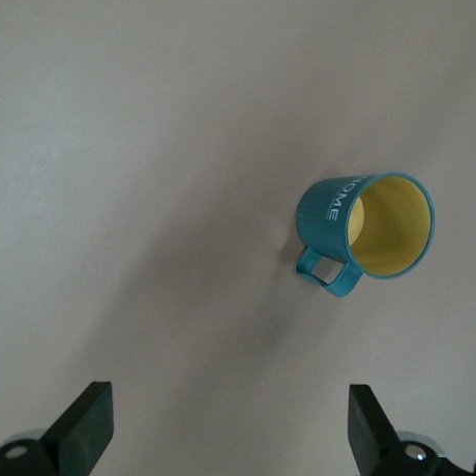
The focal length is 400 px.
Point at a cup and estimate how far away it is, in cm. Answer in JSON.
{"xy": [369, 222], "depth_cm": 38.4}
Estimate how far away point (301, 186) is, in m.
0.38
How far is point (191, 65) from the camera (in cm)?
33.4
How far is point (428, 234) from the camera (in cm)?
31.9
